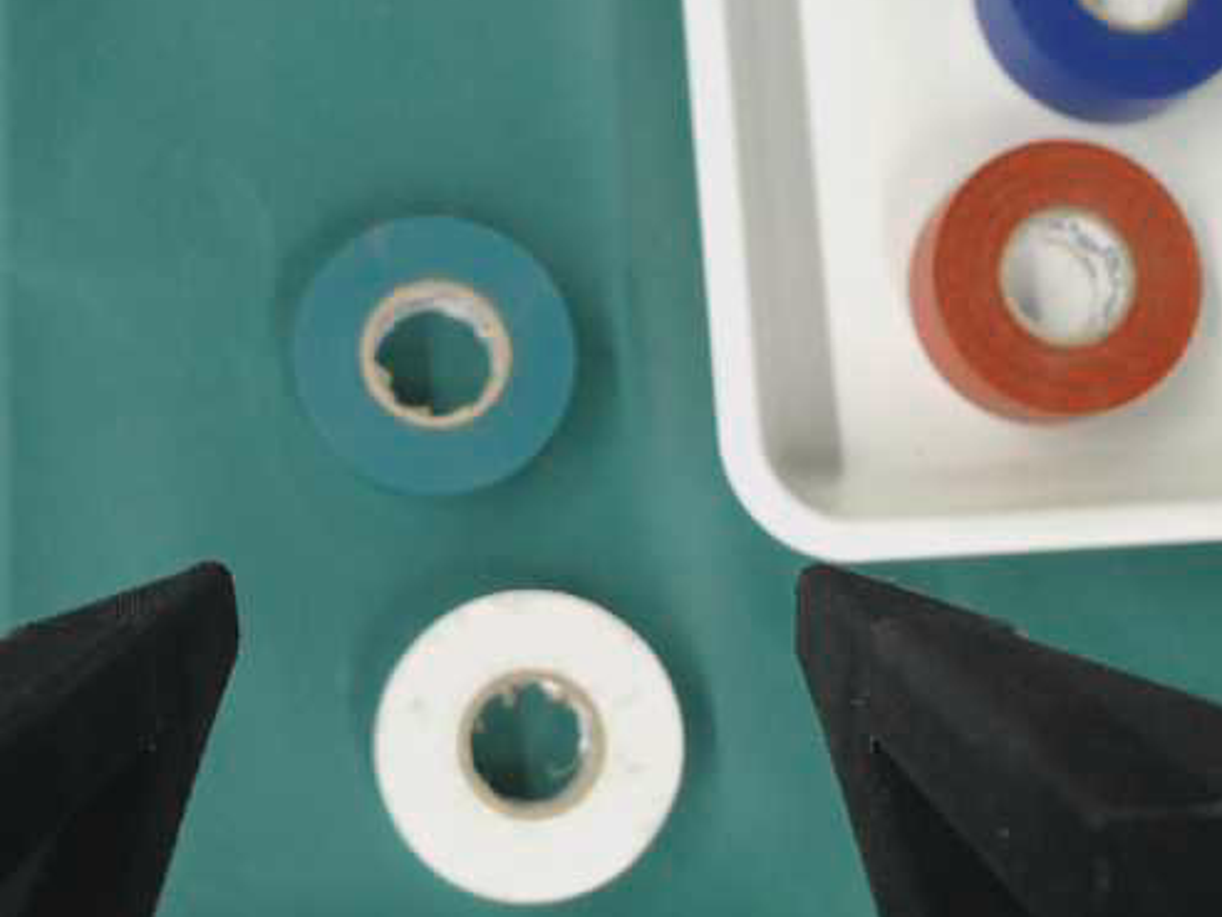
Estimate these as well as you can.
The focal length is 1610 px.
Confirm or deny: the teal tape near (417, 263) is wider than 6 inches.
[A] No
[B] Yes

A

